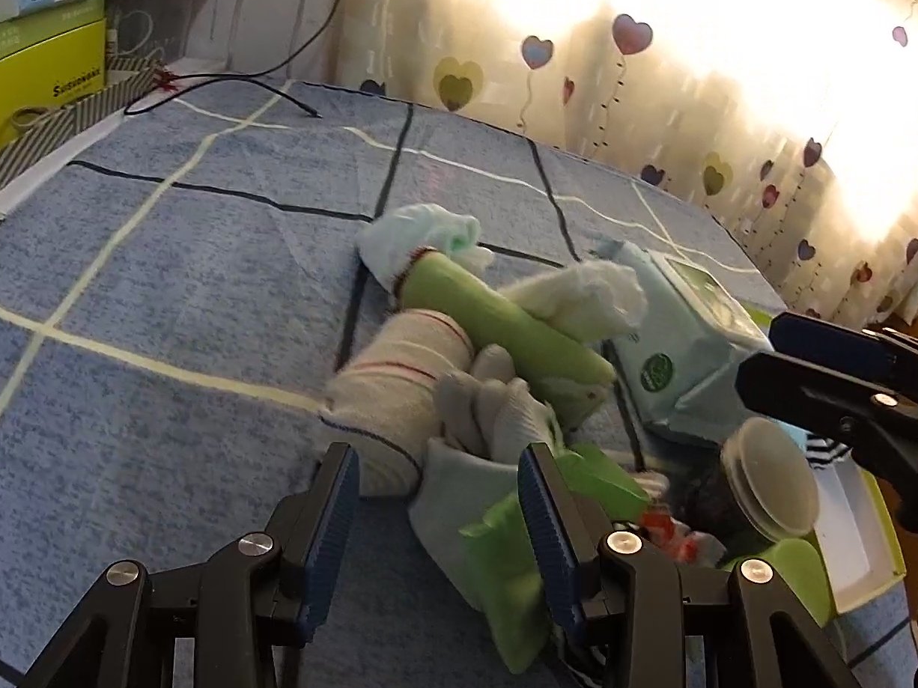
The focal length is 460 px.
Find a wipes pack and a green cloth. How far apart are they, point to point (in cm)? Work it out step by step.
Wipes pack: pixel (681, 361), depth ≈ 23.6 cm
Green cloth: pixel (568, 374), depth ≈ 20.1 cm
Gap across the image ≈ 8.0 cm
Depth gap = 23.6 - 20.1 = 3.5 cm
Total distance = √(gap across the image² + depth gap²) = √(8.0² + 3.5²) = 8.7 cm
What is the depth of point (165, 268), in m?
0.232
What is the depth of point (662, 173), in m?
0.655
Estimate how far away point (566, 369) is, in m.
0.201
